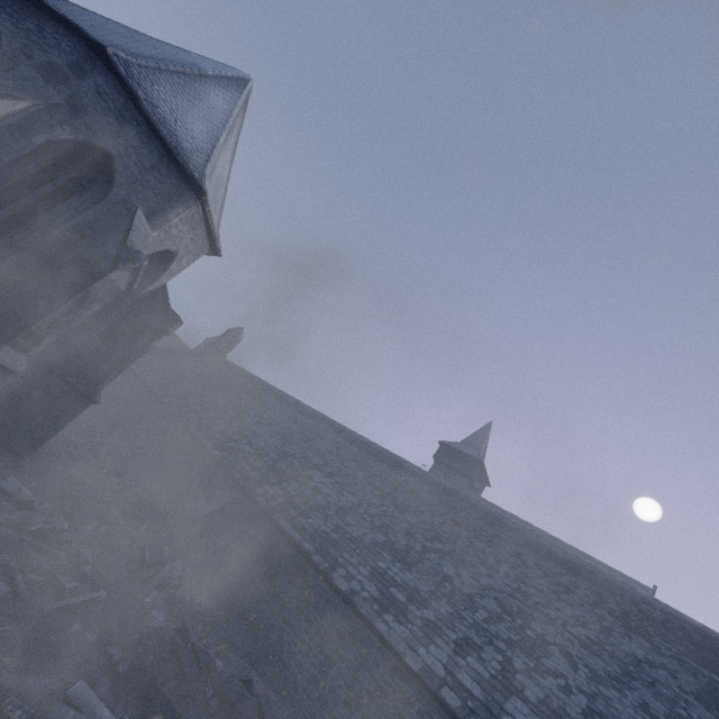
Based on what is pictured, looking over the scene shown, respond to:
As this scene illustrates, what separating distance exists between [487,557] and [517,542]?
89.8 inches

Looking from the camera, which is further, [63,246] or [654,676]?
[654,676]

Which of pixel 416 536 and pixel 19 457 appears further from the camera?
pixel 416 536

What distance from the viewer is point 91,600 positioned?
20.8ft

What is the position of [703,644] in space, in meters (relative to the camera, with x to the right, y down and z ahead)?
(10.21, 8.45, 10.66)

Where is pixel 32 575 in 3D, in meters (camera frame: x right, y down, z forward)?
(-5.16, 3.41, 5.67)

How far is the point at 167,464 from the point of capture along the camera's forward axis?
17.7m

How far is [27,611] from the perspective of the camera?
5367 millimetres

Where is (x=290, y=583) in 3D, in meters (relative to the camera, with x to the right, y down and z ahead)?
(-2.13, 6.91, 11.08)

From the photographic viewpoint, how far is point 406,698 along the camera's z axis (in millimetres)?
8156

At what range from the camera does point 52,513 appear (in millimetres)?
7516

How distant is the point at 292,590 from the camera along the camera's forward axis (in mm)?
10906

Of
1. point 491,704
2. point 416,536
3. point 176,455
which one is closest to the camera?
point 491,704

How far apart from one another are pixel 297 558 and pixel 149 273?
31.8 feet

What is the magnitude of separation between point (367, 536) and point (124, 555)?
736 centimetres

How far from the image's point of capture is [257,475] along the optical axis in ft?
50.7

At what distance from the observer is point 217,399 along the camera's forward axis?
2422cm

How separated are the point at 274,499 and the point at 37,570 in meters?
8.59

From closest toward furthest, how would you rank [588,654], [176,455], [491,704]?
[491,704] → [588,654] → [176,455]

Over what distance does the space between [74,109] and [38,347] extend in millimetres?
4623

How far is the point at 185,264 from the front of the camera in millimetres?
10594

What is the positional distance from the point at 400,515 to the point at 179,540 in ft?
26.7

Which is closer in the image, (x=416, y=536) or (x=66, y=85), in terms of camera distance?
(x=66, y=85)
